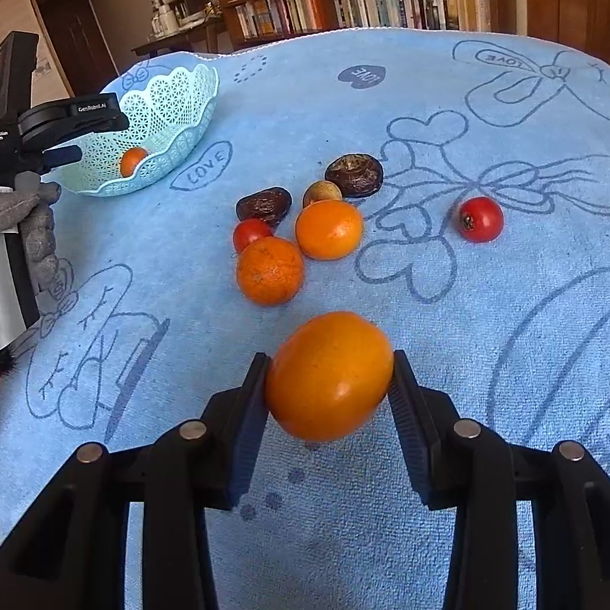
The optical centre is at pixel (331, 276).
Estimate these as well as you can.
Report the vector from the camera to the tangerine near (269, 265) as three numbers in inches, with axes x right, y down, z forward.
-1.3, -0.1, 7.6

